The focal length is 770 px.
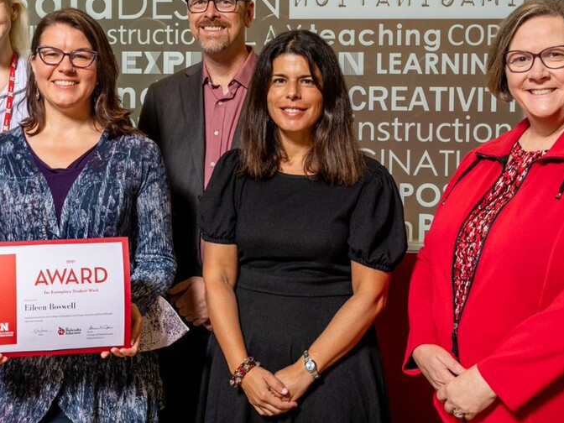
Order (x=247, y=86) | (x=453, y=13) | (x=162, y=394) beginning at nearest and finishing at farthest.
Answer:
(x=162, y=394) < (x=247, y=86) < (x=453, y=13)

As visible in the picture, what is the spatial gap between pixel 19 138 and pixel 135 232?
365mm

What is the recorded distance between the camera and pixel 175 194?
2.46 meters

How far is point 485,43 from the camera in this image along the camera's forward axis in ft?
10.4

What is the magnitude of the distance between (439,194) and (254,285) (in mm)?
1515

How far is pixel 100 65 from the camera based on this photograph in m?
1.86

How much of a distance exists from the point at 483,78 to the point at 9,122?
6.26ft

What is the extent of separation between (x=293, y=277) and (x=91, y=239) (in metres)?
0.56

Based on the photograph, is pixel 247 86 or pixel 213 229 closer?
pixel 213 229

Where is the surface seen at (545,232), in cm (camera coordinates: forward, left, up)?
(162, -53, -4)

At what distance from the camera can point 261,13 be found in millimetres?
3177

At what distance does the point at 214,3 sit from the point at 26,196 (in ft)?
3.40

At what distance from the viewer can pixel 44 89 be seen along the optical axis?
5.94 ft

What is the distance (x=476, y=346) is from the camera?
1.71 m

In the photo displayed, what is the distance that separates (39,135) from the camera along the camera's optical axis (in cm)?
185

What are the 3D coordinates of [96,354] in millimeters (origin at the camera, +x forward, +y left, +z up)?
(1815, 445, -343)

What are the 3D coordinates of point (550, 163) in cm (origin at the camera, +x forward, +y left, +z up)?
(168, -57, 10)

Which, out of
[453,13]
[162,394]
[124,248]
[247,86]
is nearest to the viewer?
[124,248]

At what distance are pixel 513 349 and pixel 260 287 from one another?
632 millimetres

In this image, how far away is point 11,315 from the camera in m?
1.57

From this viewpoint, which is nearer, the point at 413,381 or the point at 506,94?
the point at 506,94

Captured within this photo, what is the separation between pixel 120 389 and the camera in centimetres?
181

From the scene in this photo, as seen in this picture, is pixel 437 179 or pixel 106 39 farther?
pixel 437 179
